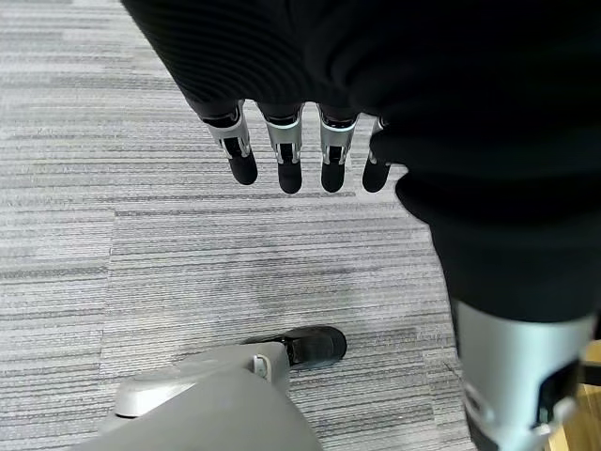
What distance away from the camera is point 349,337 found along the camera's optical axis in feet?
1.603

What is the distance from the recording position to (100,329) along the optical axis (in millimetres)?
447

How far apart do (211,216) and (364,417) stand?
1.358 feet

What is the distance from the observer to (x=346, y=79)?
0.063 metres

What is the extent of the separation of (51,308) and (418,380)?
0.586 meters

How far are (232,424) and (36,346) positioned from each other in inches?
19.24

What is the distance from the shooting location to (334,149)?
0.172 metres

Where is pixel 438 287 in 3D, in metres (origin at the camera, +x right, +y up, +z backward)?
(0.237, -0.081, -0.533)

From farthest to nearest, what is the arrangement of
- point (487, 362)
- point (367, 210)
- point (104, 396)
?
point (367, 210), point (104, 396), point (487, 362)

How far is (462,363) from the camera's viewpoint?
0.084m

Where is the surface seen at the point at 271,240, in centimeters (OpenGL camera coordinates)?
(-6.2, 0.4, -51.6)

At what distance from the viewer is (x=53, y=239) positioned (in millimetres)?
472

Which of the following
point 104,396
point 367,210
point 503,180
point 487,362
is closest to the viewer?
point 503,180

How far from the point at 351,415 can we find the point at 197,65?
50.7 centimetres

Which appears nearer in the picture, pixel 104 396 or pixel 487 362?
pixel 487 362

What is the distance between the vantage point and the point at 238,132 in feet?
0.463

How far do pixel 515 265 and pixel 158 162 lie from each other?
1.907 feet

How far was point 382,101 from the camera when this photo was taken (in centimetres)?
6.1

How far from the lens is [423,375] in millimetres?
488

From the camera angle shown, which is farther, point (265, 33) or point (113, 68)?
point (113, 68)

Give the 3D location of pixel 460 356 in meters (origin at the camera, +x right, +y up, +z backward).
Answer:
(0.044, -0.033, -0.085)

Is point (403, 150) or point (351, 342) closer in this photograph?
point (403, 150)

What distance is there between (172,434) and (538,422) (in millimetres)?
116
